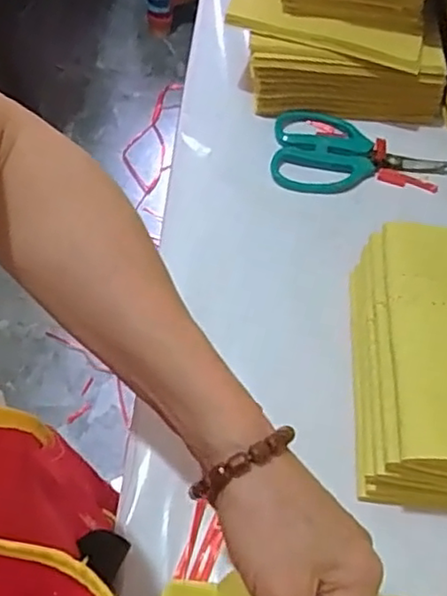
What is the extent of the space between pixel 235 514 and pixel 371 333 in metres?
0.18

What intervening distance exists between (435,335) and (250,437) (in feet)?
0.54

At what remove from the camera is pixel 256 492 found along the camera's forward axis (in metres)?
0.27

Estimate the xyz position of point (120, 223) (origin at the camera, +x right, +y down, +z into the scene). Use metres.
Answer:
(-0.050, -0.037, 0.308)

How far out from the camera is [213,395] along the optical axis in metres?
0.28

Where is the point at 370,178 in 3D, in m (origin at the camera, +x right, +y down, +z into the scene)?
(0.122, -0.100, 0.522)

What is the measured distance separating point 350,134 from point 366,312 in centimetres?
19.8

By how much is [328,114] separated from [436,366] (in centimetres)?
26.4

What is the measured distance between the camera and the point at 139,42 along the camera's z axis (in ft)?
6.67

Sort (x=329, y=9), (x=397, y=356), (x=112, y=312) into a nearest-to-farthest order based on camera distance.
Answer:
(x=112, y=312), (x=397, y=356), (x=329, y=9)

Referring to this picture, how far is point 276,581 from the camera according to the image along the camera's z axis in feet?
0.86

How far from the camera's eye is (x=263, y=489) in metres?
0.27

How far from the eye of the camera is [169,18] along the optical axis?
191.5 cm

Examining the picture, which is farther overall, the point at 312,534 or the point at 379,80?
the point at 379,80

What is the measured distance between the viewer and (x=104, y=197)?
0.30 meters

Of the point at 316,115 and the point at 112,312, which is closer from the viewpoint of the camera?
the point at 112,312

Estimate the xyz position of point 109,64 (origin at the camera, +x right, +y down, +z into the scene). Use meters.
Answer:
(-0.350, -0.717, 1.904)

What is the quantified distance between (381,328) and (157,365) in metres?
0.17

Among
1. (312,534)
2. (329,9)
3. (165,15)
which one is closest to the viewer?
(312,534)

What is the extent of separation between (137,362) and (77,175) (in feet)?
0.31

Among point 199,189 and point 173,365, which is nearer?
point 173,365

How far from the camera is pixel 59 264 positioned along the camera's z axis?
0.991 feet

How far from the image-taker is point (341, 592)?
0.890 feet
